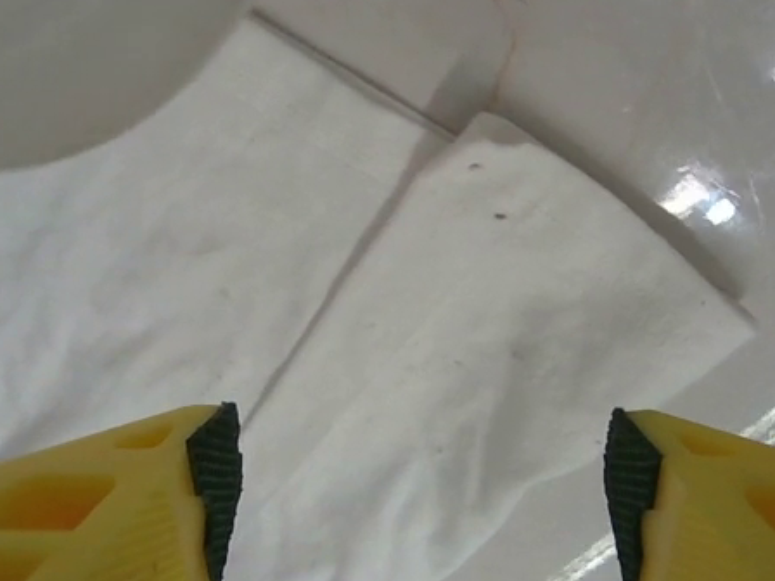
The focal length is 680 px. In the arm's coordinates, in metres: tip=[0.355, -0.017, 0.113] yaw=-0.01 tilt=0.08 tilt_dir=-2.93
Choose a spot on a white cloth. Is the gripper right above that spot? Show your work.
White cloth: pixel (462, 320)
Where the gripper would land: (452, 156)
Offset right in the image ≈ 0.005 m
Offset up in the image ≈ -0.054 m
Image right, in the arm's axes = (cos(yaw), sin(yaw)) = (cos(-0.01), sin(-0.01)) = (1.000, -0.010)
Image up, in the arm's axes = (-sin(yaw), cos(yaw)) = (0.010, 1.000)
Move = offset right × image right + offset up × image up = 0.005 × (1.000, -0.010) + (-0.054) × (0.010, 1.000) = (0.004, -0.054) m
New position = tip + move = (0.355, -0.017) + (0.004, -0.054) = (0.359, -0.071) m
Length of the move = √(0.004² + (-0.054)²) = 0.054 m
Lined up (within 0.02 m)? 0.054 ≥ 0.02, so no
